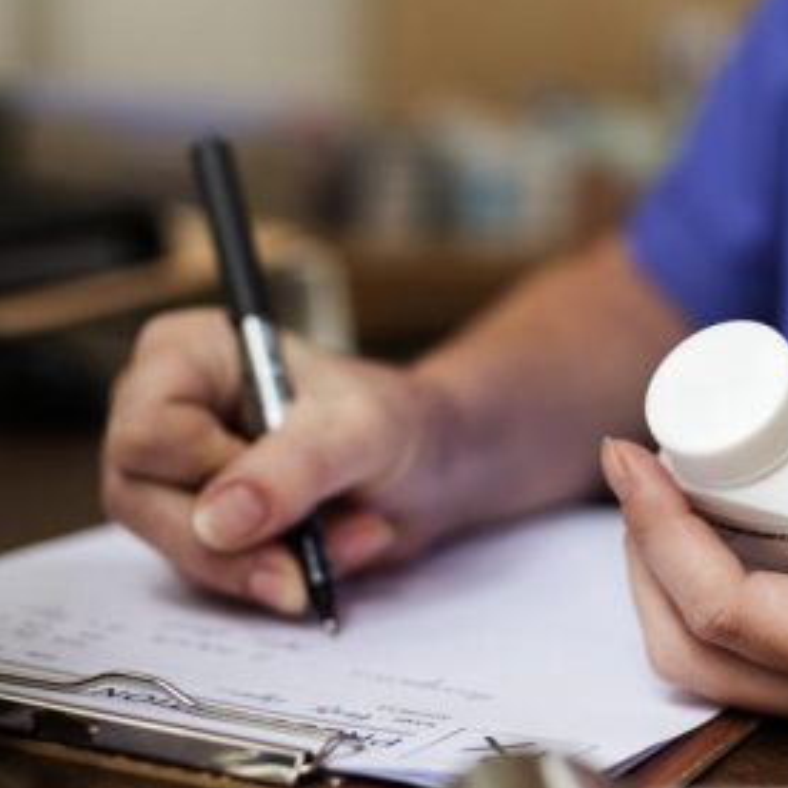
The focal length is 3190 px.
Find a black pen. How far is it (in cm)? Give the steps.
Location: (261, 341)
Endpoints: (209, 141), (329, 626)
Apparent span = √((329 - 209)² + (626 - 141)²) = 500 px
Actual span ≈ 14.6 cm
Depth = focal length × actual span / apparent span = 3190 × 14.6 / 500 = 93.1 cm
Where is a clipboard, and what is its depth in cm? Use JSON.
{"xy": [229, 755], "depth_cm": 75.5}
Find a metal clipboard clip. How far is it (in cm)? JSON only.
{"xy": [127, 732], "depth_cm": 76.4}
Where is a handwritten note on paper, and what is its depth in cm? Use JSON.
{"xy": [366, 680], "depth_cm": 82.2}
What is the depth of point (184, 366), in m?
0.929
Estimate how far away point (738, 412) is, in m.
0.762
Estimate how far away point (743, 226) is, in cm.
116.5
